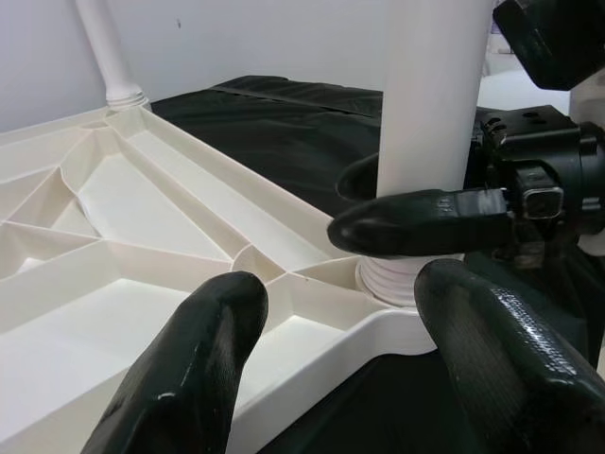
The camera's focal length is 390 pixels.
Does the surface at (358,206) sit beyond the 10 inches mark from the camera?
No
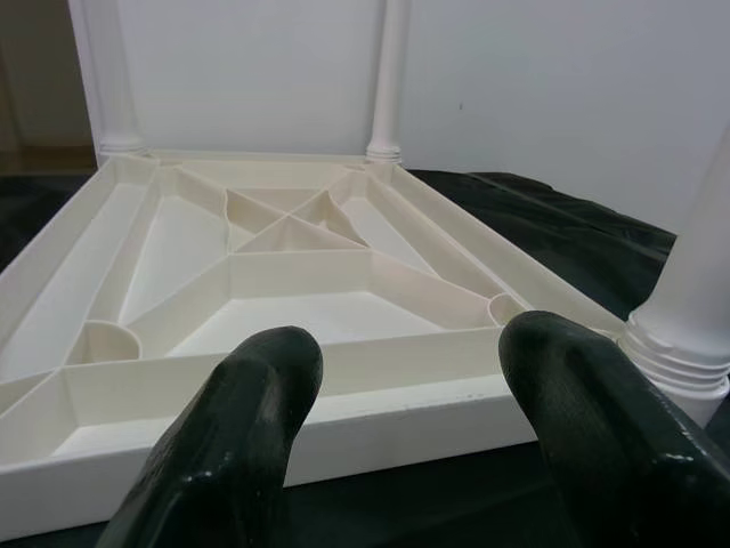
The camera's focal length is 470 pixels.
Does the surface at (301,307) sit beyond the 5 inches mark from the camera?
Yes
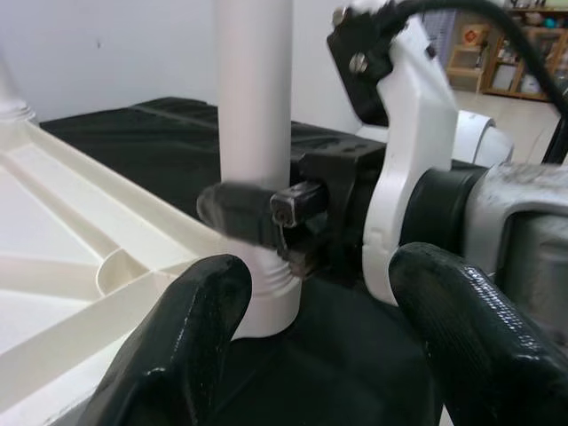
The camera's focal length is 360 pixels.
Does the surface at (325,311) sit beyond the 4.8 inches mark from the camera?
Yes
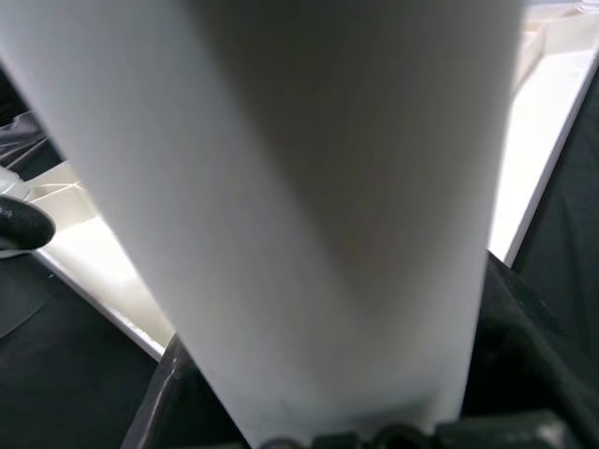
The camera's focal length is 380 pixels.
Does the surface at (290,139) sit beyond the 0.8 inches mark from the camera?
Yes
